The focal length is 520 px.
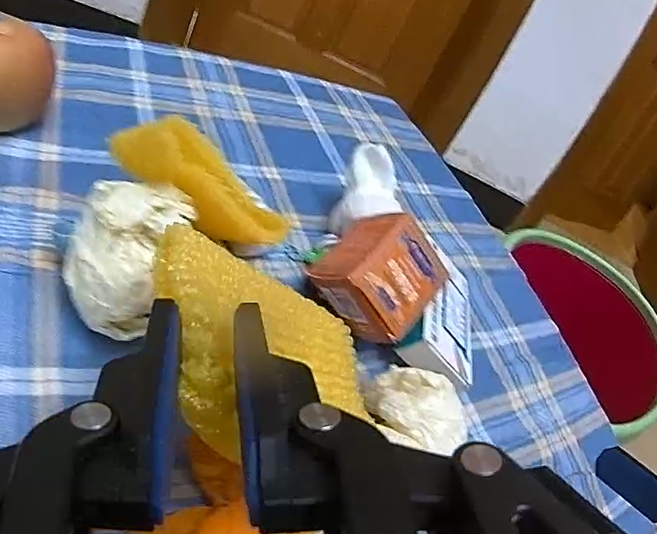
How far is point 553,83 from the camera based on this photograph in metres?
1.37

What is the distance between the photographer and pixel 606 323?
56.1 centimetres

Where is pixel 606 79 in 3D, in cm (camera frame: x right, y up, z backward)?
(86.7, 50.6, -134.2)

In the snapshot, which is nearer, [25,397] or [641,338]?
[25,397]

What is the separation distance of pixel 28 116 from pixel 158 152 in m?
0.13

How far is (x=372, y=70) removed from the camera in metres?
1.61

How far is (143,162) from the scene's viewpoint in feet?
0.66

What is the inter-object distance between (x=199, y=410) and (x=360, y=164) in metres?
0.23

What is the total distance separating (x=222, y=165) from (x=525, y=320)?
10.90 inches

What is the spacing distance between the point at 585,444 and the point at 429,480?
12.25 inches

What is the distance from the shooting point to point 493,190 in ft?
5.34

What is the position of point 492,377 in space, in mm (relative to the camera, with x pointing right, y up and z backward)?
(107, -72, -320)

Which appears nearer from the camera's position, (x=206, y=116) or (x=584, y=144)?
(x=206, y=116)

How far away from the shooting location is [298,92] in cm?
46.4

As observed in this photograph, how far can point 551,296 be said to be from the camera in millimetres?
588

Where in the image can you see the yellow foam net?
(304,338)

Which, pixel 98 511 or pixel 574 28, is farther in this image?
pixel 574 28

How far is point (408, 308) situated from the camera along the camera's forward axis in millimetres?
256
